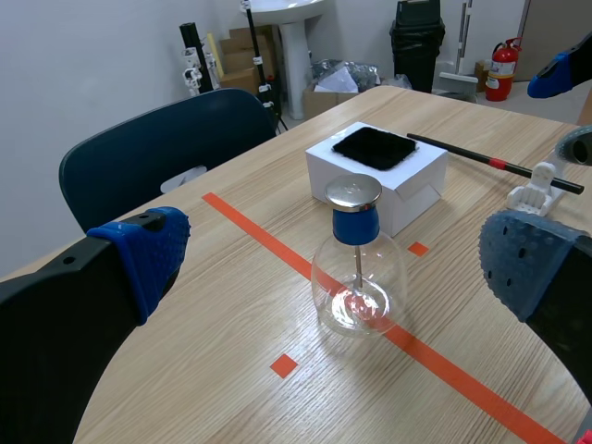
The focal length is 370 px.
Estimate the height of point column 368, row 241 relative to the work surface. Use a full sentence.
Point column 368, row 241 is 4.4 in above the work surface.

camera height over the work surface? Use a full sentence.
The lens's height over the work surface is 12.8 in.

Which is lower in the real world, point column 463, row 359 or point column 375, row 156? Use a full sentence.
The one that's lower is point column 463, row 359.

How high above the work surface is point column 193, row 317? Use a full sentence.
Point column 193, row 317 is 0.0 in above the work surface.

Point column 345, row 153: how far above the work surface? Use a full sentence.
Point column 345, row 153 is 3.2 in above the work surface.

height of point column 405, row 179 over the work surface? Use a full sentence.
Measured up from the work surface, point column 405, row 179 is at 3.0 in.

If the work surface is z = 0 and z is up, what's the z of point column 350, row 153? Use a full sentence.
Point column 350, row 153 is 3.2 in above the work surface.

